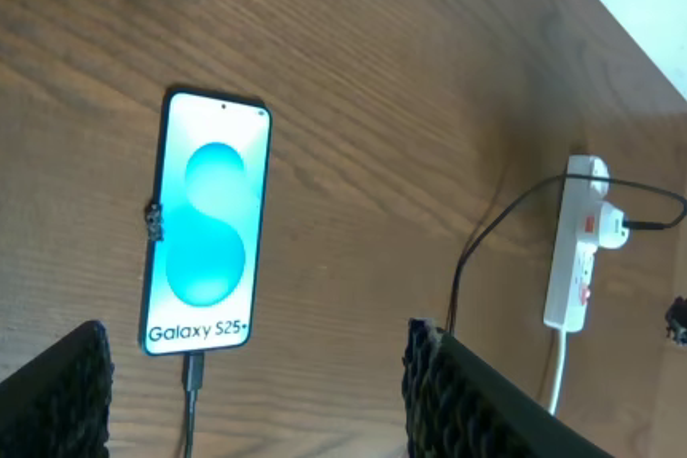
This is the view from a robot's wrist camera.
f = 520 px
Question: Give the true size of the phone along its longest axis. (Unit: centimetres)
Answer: 15.8 cm.

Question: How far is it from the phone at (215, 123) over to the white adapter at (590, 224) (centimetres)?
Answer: 47.2 cm.

